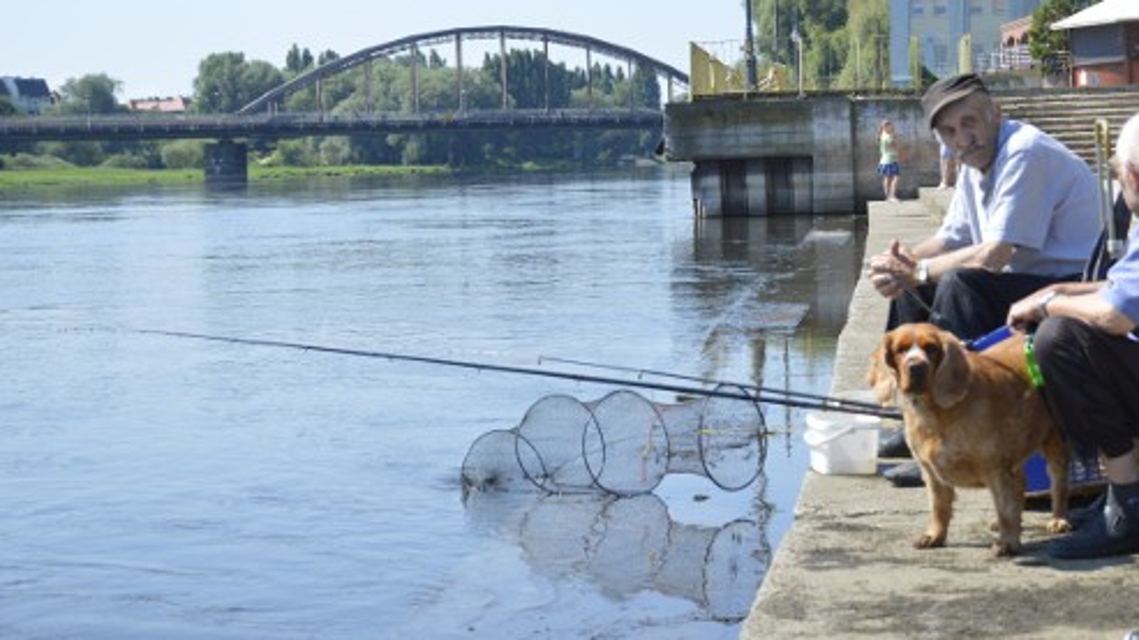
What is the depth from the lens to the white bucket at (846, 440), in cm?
670.3
